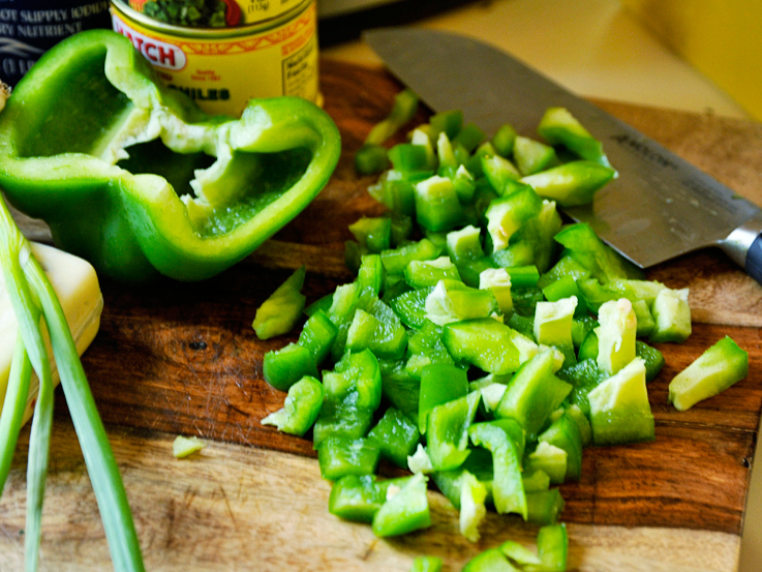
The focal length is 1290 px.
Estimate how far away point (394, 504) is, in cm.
30.4
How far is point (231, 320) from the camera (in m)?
0.360
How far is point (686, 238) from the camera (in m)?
0.382
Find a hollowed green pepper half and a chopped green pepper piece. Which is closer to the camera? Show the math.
Hollowed green pepper half: pixel (152, 163), depth ≈ 37.9 cm
Chopped green pepper piece: pixel (504, 461), depth ≈ 30.6 cm
Comparison: 30.6 < 37.9
Answer: chopped green pepper piece
